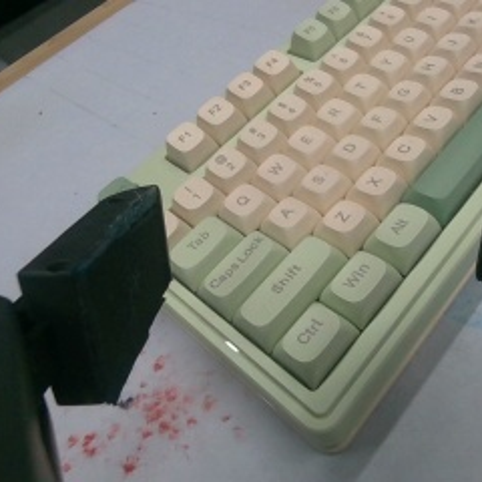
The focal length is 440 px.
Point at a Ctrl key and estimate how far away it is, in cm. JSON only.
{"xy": [318, 340], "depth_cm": 12.9}
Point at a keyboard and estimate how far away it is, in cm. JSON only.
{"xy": [326, 173], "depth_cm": 16.6}
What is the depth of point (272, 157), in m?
0.177
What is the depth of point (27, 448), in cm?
4.9
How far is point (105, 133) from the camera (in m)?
0.280
